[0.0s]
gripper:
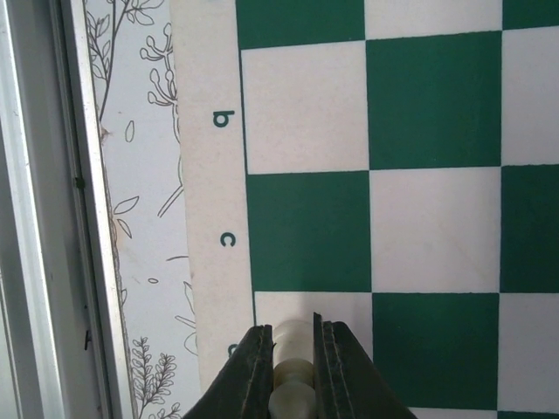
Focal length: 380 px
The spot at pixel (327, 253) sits 11.5 cm from the camera.
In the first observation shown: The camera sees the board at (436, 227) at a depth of 10.8 cm.
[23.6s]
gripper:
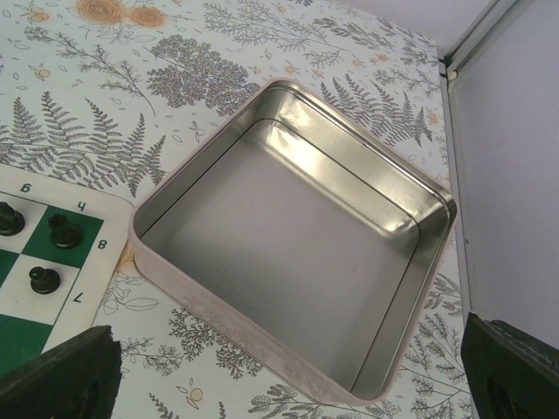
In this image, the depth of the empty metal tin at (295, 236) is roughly 30.5 cm.
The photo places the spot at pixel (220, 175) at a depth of 30.9 cm.
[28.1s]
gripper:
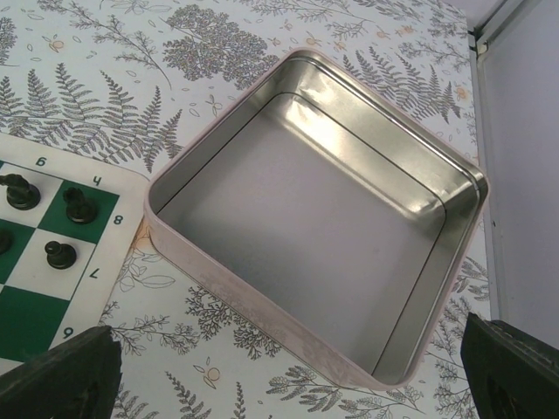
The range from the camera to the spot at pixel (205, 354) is 23.3 cm.
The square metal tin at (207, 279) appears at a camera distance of 23.3 cm.
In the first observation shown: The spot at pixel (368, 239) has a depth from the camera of 11.2 cm.
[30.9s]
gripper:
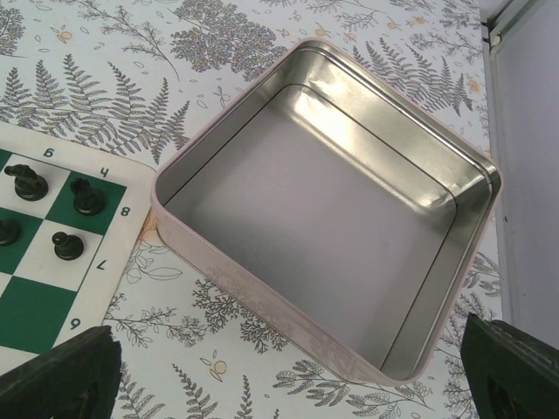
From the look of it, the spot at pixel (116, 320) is 22.5 cm from the camera.
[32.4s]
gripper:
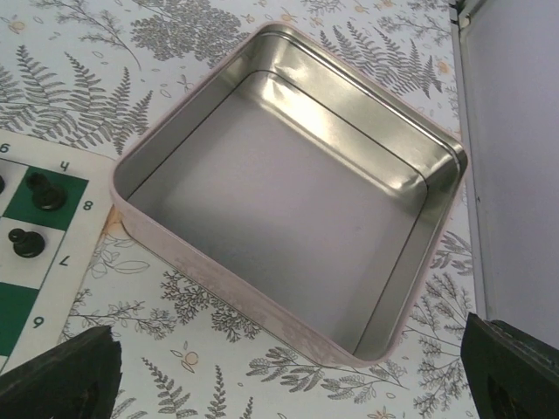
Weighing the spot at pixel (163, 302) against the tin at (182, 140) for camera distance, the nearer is the spot at pixel (163, 302).
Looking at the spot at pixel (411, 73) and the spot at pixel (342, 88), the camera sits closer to the spot at pixel (342, 88).
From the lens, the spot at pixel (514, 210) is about 33.4 cm away.
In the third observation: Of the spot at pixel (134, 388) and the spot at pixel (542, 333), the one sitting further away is the spot at pixel (542, 333).
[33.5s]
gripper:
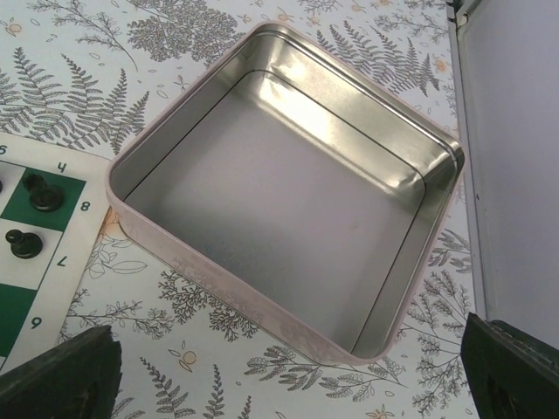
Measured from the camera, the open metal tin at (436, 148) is 28.9 cm away.
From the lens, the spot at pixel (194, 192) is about 26.9 cm away.
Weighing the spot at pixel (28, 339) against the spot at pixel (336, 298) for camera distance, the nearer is the spot at pixel (28, 339).
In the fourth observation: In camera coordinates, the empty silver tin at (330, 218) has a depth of 28.6 cm.
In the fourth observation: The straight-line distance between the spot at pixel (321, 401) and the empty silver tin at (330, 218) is 12.6 cm.
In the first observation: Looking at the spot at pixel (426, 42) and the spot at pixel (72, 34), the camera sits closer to the spot at pixel (426, 42).
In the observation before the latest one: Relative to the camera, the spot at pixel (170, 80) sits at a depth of 29.9 cm.
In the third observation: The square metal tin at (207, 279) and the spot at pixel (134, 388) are 7.3 cm apart.
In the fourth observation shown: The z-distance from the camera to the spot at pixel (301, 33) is 35.8 cm.
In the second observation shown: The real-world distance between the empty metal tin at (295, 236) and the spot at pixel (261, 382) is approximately 11.2 cm.
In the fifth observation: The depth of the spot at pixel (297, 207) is 28.4 cm.
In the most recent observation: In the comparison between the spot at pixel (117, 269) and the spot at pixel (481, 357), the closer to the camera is the spot at pixel (481, 357).
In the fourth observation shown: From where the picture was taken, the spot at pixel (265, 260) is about 26.1 cm away.
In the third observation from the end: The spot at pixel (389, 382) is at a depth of 19.6 cm.
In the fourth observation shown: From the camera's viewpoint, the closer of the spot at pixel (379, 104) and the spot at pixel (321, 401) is the spot at pixel (321, 401).
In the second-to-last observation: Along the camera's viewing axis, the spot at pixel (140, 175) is 24.7 cm out.
